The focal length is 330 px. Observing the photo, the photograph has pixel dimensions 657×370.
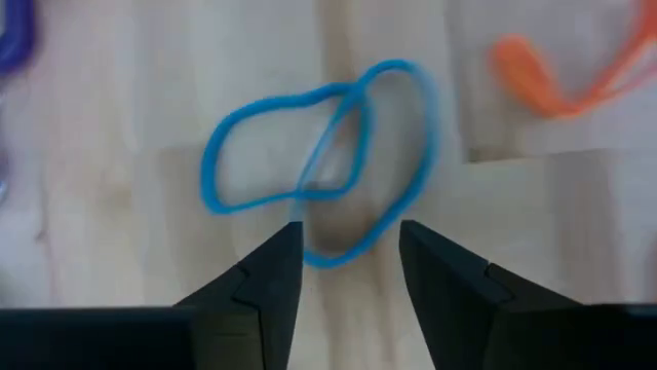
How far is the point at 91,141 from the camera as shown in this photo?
0.459 ft

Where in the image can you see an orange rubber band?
[530,76]

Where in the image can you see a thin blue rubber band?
[317,164]

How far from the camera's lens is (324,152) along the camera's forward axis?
0.398 ft

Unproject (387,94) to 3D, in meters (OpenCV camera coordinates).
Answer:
(0.021, -0.031, 0.116)

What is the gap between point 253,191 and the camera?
0.13 m

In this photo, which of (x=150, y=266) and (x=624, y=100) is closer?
(x=624, y=100)

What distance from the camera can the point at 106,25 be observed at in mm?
136

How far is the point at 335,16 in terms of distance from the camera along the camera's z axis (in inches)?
4.67

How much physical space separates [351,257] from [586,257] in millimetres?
76

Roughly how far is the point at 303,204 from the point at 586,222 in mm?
94

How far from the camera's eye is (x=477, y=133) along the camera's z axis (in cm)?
11.1

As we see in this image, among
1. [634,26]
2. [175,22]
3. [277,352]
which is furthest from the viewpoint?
[175,22]

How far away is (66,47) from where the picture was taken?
0.460ft

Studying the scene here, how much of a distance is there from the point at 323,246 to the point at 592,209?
0.09 meters

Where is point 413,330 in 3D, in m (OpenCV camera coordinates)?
(0.030, 0.052, 0.118)

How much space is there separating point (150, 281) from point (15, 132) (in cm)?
9.1

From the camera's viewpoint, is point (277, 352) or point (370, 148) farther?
point (370, 148)

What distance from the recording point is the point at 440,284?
79 millimetres
